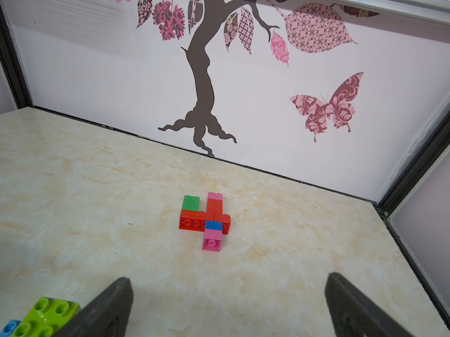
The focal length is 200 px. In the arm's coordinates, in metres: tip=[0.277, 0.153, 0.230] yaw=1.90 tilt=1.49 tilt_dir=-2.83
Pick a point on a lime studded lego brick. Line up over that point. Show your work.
Lime studded lego brick: at (51, 312)
Going straight down, the gripper lands: below the picture
Gap right in the picture ≈ -0.129 m
Gap up in the picture ≈ 0.028 m
Picture right, in the arm's axes = (cos(yaw), sin(yaw)) = (cos(1.90), sin(1.90)) = (-0.323, 0.946)
Picture up, in the arm's axes = (-sin(yaw), cos(yaw)) = (-0.946, -0.323)
Move = gap right · picture right + gap up · picture up = -0.129 · (-0.323, 0.946) + 0.028 · (-0.946, -0.323) = (0.015, -0.131) m
New position = tip + move = (0.277, 0.153) + (0.015, -0.131) = (0.292, 0.022) m
Length of the move = √(0.015² + (-0.131)²) = 0.132 m
Lined up already (within 0.02 m)? 0.132 ≥ 0.02, so no
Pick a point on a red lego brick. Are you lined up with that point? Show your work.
Red lego brick: at (193, 220)
Going straight down, the gripper lands: below the picture
Gap right in the picture ≈ -0.042 m
Gap up in the picture ≈ 0.230 m
Picture right, in the arm's axes = (cos(yaw), sin(yaw)) = (cos(1.90), sin(1.90)) = (-0.323, 0.946)
Picture up, in the arm's axes = (-sin(yaw), cos(yaw)) = (-0.946, -0.323)
Move = gap right · picture right + gap up · picture up = -0.042 · (-0.323, 0.946) + 0.230 · (-0.946, -0.323) = (-0.204, -0.114) m
New position = tip + move = (0.277, 0.153) + (-0.204, -0.114) = (0.073, 0.039) m
Length of the move = √((-0.204)² + (-0.114)²) = 0.234 m
Lined up (within 0.02 m)? 0.234 ≥ 0.02, so no
